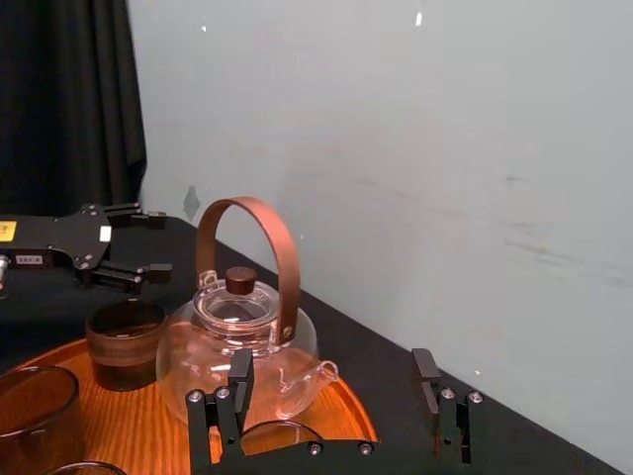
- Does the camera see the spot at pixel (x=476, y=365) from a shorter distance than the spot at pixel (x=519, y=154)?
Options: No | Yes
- No
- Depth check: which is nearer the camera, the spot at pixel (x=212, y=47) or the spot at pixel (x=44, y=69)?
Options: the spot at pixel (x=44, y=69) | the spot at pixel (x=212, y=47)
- the spot at pixel (x=212, y=47)
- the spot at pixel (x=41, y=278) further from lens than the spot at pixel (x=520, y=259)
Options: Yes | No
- Yes
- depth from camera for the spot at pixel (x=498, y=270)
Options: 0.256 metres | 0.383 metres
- 0.383 metres
